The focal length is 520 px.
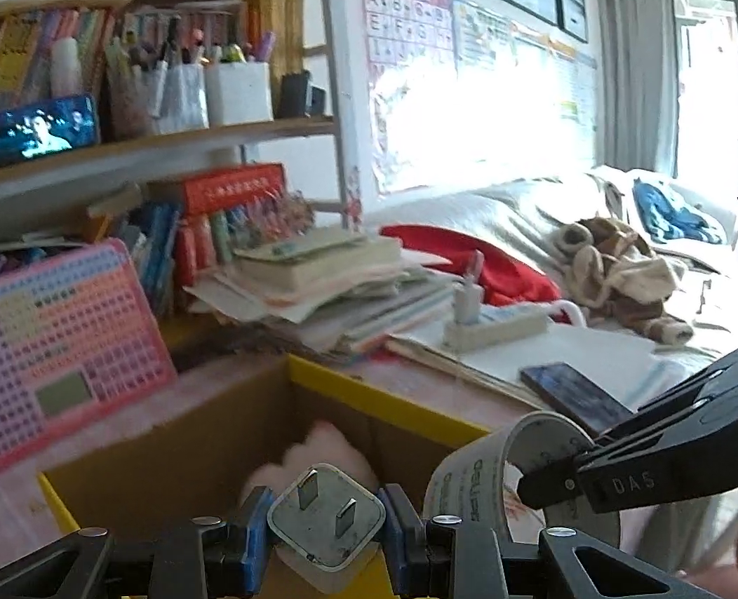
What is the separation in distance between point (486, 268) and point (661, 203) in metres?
2.096

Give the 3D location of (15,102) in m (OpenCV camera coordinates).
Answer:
(-0.446, -0.275, 0.536)

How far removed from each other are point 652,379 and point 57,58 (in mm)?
876

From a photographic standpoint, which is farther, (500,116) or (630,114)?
(630,114)

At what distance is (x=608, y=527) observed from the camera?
200 millimetres

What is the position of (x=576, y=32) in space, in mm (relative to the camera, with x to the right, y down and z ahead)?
(1230, -1610, 2659)

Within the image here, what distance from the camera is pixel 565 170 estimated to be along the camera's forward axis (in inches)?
104.93

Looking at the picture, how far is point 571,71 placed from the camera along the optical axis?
2.645 meters

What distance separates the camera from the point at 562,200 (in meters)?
2.029

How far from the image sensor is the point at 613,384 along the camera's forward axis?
590mm

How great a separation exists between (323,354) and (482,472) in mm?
552

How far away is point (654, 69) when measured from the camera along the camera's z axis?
315.5 cm

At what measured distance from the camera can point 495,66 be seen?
191.0 centimetres

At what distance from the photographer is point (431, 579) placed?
9.1 centimetres

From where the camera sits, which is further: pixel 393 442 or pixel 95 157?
pixel 95 157

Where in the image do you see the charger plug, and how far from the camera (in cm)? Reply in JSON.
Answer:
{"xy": [328, 522], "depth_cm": 12.2}

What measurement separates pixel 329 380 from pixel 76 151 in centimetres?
43.9

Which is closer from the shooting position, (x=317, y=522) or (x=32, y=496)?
(x=317, y=522)
